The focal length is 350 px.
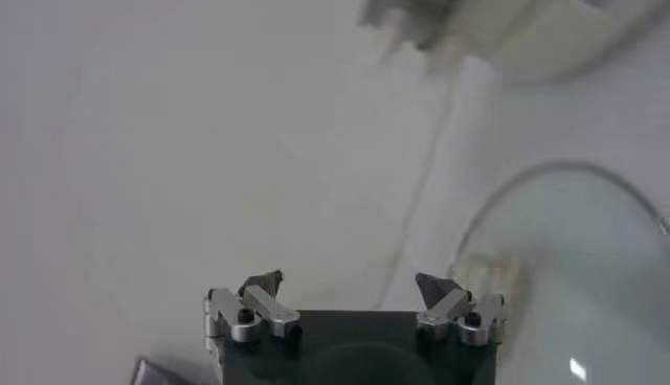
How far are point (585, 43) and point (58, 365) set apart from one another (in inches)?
40.34

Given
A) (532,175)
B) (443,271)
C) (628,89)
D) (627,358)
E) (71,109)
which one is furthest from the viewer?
(71,109)

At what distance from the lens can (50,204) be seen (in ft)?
2.226

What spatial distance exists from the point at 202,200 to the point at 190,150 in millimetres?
102

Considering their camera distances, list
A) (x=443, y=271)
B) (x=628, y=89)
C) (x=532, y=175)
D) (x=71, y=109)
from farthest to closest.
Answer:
1. (x=71, y=109)
2. (x=443, y=271)
3. (x=532, y=175)
4. (x=628, y=89)

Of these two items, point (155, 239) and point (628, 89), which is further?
point (155, 239)

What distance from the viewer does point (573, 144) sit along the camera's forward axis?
1.049 ft

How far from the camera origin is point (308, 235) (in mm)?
697

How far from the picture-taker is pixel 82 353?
0.712 m

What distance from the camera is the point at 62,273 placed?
694 millimetres

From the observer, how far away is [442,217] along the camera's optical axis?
1.819 feet

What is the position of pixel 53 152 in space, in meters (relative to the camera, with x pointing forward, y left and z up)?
(0.668, 0.554, 0.082)

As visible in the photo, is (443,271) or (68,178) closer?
(443,271)

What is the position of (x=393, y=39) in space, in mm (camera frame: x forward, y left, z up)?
(311, -51, 140)

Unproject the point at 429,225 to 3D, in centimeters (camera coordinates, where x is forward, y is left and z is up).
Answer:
(59.7, -16.1, -5.5)

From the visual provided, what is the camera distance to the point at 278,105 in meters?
0.670

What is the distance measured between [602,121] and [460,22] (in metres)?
0.150

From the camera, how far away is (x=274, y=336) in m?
0.153

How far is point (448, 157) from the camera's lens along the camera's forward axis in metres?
0.600

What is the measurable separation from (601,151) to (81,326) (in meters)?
0.917

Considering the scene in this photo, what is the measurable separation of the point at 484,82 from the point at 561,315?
37.9cm

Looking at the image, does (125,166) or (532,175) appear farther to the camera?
(125,166)

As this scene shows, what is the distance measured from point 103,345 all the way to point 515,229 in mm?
811
